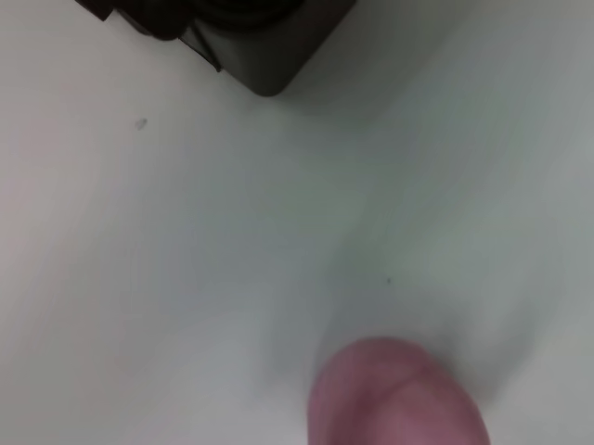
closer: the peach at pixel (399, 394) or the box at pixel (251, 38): box
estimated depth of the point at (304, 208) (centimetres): 24.3
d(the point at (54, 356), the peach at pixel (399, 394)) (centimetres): 14.3
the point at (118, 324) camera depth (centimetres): 24.4
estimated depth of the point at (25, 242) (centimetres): 24.2
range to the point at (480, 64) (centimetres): 24.2
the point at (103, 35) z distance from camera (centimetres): 24.1
